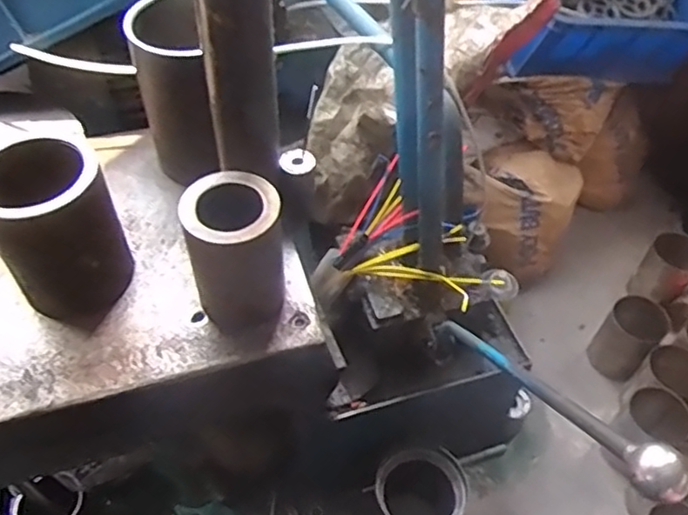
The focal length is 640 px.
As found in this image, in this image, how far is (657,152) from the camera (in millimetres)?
1305

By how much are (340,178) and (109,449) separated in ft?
1.404

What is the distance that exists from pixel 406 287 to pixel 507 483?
0.411 m

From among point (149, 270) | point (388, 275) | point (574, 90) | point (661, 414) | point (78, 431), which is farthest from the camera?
point (574, 90)

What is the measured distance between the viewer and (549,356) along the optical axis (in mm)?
1121

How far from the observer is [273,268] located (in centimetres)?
65.1

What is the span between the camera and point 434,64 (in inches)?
22.87

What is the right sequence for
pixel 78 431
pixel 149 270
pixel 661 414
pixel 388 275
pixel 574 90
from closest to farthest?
pixel 78 431 < pixel 149 270 < pixel 388 275 < pixel 661 414 < pixel 574 90

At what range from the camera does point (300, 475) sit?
93.3 cm

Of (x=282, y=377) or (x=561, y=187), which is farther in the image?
(x=561, y=187)

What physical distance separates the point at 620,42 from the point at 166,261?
32.76 inches

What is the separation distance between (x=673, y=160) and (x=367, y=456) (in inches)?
34.44

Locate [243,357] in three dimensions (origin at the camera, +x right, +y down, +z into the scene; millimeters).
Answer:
(-98, 97, 619)

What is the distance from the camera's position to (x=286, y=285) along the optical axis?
2.200 ft

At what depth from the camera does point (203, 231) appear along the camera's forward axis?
547 millimetres

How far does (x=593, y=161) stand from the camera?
1.226 metres

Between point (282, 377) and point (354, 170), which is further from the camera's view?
point (354, 170)

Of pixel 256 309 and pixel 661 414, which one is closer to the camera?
pixel 256 309

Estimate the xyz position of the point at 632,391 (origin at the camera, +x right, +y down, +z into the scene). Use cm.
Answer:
(44.5, 20.6, 98.1)

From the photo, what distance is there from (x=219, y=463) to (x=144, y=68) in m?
0.549

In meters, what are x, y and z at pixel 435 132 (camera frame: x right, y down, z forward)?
(0.089, -0.121, 0.616)

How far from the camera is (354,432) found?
935 millimetres

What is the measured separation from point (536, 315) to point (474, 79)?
1.745 feet
